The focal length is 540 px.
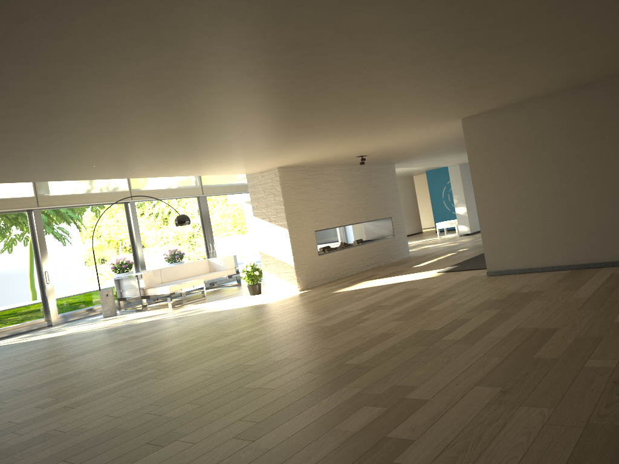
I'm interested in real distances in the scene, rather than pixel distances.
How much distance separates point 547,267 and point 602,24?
3.24 metres

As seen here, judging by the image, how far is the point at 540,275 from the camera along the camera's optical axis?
5924mm

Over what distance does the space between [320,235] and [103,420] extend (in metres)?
12.8

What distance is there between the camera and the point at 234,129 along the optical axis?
4.89 metres

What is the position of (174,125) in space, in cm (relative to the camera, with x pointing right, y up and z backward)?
(-109, 80, -434)

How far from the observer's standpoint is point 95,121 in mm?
3778

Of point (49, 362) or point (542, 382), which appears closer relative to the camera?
point (542, 382)

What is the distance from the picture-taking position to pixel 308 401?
118 inches

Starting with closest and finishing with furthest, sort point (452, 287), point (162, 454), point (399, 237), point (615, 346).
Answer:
1. point (162, 454)
2. point (615, 346)
3. point (452, 287)
4. point (399, 237)

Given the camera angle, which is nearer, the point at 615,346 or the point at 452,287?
the point at 615,346

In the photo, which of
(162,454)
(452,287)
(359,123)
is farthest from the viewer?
(452,287)

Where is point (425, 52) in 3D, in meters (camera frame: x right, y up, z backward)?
(0.76, 1.12, -3.49)

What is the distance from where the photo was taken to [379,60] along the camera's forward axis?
347 centimetres

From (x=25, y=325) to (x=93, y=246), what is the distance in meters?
1.83

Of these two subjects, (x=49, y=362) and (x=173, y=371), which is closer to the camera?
(x=173, y=371)

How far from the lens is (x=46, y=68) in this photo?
264 cm

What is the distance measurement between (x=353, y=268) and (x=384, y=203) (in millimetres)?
1831

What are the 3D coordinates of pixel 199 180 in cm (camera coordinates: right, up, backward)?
(-251, 101, -1227)

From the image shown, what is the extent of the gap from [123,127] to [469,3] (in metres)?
2.66

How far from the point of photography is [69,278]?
384 inches

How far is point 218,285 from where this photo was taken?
11652 millimetres

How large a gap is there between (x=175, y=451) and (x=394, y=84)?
3020mm

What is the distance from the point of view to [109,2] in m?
2.08
